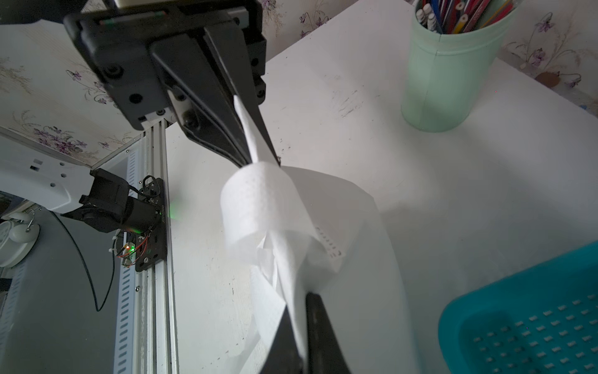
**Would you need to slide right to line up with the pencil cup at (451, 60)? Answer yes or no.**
Yes

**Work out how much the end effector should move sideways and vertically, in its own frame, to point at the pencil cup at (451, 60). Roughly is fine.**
17 centimeters right, 10 centimeters up

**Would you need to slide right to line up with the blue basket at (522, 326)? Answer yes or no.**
Yes

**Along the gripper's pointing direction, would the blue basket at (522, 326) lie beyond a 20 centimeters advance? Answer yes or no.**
No

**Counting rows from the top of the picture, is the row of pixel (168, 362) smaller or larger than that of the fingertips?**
Larger

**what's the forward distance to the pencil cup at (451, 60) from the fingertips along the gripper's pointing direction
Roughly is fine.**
About 22 centimeters

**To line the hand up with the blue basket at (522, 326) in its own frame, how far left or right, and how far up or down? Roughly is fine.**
24 centimeters right, 15 centimeters down

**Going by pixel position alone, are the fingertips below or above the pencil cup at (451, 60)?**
Below

